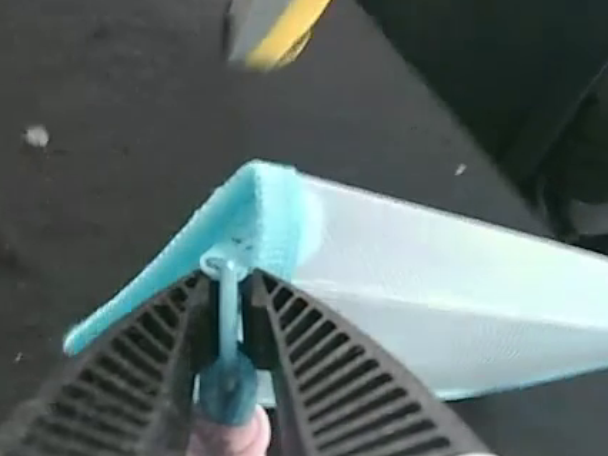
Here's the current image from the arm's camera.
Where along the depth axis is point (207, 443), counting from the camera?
About 123 millimeters
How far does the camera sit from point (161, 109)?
About 324 millimeters
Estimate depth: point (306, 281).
About 142 millimeters
